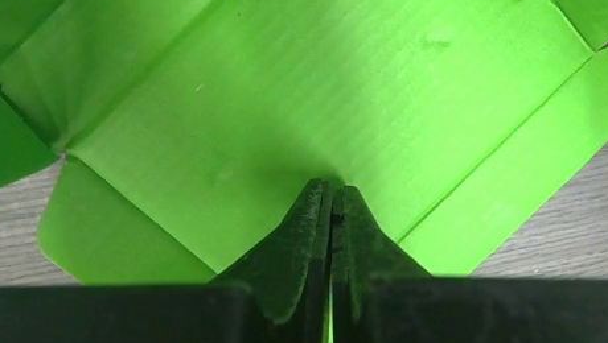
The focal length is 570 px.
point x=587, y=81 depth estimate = 5.9 in
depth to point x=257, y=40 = 5.4 in
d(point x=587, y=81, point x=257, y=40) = 3.5 in
